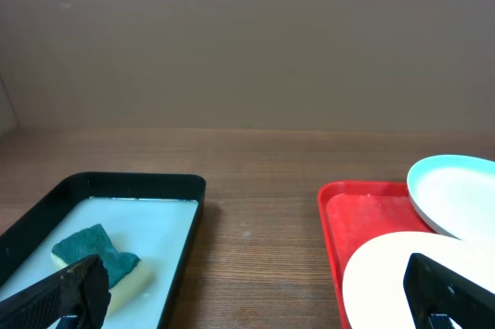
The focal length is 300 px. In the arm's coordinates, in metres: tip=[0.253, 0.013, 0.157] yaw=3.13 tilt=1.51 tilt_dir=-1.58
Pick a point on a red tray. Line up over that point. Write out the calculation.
Red tray: pixel (367, 210)
Going straight down, the gripper lands: below the image
Error right in the image ~ 0.144 m
Error up in the image ~ 0.243 m
Image right, in the arm's axes = (cos(yaw), sin(yaw)) = (cos(3.13), sin(3.13)) = (-1.000, 0.012)
Image up, in the arm's axes = (-sin(yaw), cos(yaw)) = (-0.012, -1.000)
Move = error right * image right + error up * image up = 0.144 * (-1.000, 0.012) + 0.243 * (-0.012, -1.000) = (-0.147, -0.241) m
Target = tip + move = (0.253, 0.013) + (-0.147, -0.241) = (0.106, -0.228) m
Distance to move = sqrt((-0.147)**2 + (-0.241)**2) = 0.282 m
Already lined up (within 0.02 m)? 0.282 >= 0.02, so no
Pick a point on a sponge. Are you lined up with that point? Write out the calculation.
Sponge: pixel (87, 242)
Going straight down, the gripper lands: below the image
Error right in the image ~ -0.168 m
Error up in the image ~ 0.151 m
Image right, in the arm's axes = (cos(yaw), sin(yaw)) = (cos(3.13), sin(3.13)) = (-1.000, 0.012)
Image up, in the arm's axes = (-sin(yaw), cos(yaw)) = (-0.012, -1.000)
Move = error right * image right + error up * image up = -0.168 * (-1.000, 0.012) + 0.151 * (-0.012, -1.000) = (0.166, -0.153) m
Target = tip + move = (0.253, 0.013) + (0.166, -0.153) = (0.419, -0.140) m
Distance to move = sqrt(0.166**2 + (-0.153)**2) = 0.226 m
Lined up (within 0.02 m)? 0.226 >= 0.02, so no
